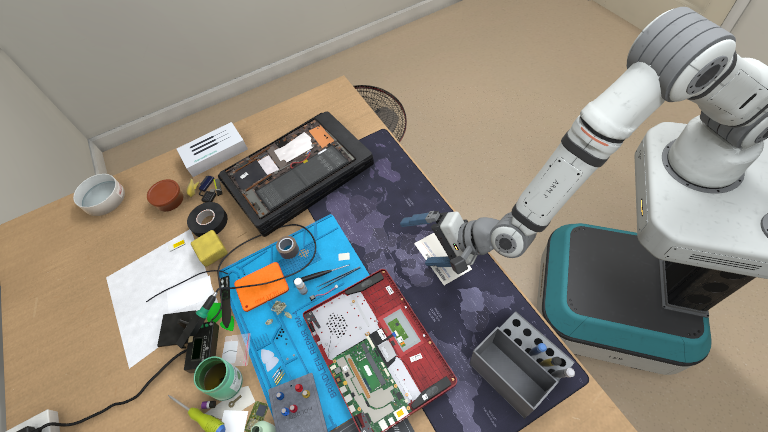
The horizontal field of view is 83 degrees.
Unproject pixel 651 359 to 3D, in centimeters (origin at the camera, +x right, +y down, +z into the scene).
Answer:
(85.2, 45.7, 137.5)

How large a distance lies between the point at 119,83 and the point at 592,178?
235.4 centimetres

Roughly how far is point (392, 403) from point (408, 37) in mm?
2387

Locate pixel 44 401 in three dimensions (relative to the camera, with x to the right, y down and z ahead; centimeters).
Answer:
(-70.8, 38.7, 90.1)

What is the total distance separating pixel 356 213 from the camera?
3.575 feet

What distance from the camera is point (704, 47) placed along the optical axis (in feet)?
1.716

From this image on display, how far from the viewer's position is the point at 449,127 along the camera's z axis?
2248 millimetres

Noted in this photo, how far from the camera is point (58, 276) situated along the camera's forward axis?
1.067 m

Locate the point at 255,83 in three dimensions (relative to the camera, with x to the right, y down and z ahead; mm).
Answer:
(-756, -780, 2541)

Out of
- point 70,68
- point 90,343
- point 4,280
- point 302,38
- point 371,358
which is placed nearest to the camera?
point 371,358

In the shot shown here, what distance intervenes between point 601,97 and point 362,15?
227.1cm

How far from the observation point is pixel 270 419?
0.843 metres

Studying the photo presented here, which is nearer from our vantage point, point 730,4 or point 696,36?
point 696,36

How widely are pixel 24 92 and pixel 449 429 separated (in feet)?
7.079

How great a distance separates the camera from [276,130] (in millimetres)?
1281

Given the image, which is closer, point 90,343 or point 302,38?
point 90,343

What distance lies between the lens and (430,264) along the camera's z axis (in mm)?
975

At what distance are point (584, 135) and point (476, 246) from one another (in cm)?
29.2

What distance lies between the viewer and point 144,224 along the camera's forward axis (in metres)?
1.132

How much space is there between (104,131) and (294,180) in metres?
1.791

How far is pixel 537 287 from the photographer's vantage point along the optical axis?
172.9 cm

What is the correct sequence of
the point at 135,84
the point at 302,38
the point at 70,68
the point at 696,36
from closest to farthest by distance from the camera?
the point at 696,36 → the point at 70,68 → the point at 135,84 → the point at 302,38

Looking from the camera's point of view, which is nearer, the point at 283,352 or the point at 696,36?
the point at 696,36
